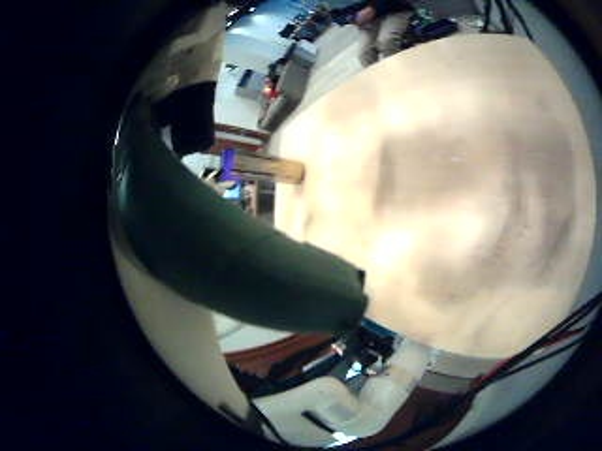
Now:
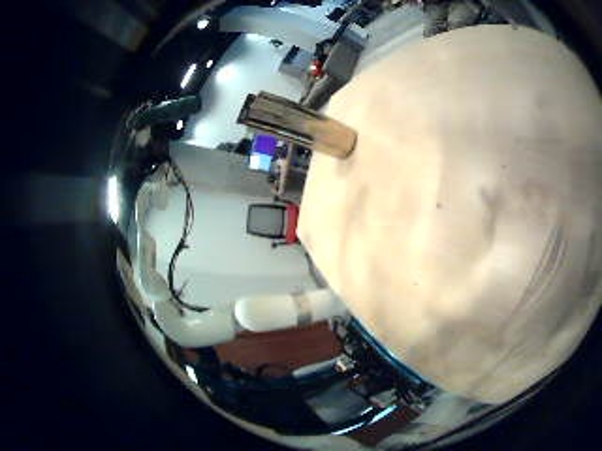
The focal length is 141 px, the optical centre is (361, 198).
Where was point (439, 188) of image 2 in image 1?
[347, 196]
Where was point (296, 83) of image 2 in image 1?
[252, 105]
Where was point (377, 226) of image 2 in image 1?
[323, 224]
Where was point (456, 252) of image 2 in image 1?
[359, 229]
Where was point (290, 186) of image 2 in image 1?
[262, 210]
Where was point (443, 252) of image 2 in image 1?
[354, 230]
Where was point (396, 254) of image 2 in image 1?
[335, 238]
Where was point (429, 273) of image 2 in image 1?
[351, 243]
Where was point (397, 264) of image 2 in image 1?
[337, 243]
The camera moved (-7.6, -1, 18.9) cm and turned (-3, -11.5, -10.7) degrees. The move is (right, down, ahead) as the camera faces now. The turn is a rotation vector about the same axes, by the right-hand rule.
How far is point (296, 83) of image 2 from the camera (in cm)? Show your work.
Same point in image 1: (252, 105)
Lens distortion: too large to triangulate
Depth ≈ 309.5 cm
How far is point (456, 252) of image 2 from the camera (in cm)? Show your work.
Same point in image 1: (359, 229)
Lens distortion: too large to triangulate
Depth ≈ 16.2 cm
